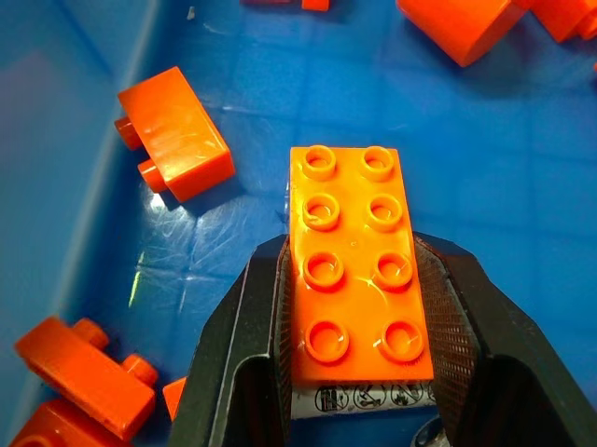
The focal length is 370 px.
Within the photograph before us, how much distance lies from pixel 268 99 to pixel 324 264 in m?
0.068

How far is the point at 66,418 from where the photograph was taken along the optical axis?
8.5cm

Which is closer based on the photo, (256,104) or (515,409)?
(515,409)

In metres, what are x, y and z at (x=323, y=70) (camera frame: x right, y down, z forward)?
(0.011, -0.056, 0.135)

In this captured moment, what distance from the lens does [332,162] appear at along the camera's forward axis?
0.332ft

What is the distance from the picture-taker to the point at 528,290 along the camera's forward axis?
110 mm

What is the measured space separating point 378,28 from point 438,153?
0.187 feet

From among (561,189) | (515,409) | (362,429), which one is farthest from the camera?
(561,189)

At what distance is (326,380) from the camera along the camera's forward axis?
80mm

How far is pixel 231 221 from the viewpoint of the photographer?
113mm

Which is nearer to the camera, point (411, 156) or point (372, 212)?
point (372, 212)

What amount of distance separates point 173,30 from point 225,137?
0.159 ft

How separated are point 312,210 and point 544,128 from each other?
0.307ft

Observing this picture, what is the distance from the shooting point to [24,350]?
8.2 centimetres

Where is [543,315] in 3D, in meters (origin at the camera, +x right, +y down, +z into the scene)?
(0.074, 0.027, 0.107)

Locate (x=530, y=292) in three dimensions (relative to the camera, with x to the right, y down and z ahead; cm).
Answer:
(7.1, 2.1, 10.9)

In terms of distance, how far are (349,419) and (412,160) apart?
0.081m

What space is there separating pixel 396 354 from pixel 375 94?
92 millimetres

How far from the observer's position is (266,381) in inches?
2.50

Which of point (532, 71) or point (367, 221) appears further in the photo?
point (532, 71)

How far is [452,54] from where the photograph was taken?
12.6 cm

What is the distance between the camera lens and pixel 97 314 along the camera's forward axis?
101mm

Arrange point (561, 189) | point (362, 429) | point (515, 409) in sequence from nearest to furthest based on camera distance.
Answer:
point (515, 409), point (362, 429), point (561, 189)
